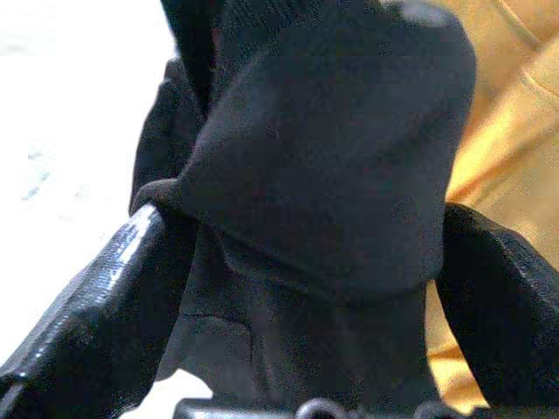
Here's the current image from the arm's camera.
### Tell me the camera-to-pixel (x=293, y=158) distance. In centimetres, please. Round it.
7 centimetres.

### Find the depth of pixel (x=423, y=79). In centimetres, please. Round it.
7 centimetres.

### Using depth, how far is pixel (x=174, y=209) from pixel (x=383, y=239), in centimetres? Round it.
5 centimetres.

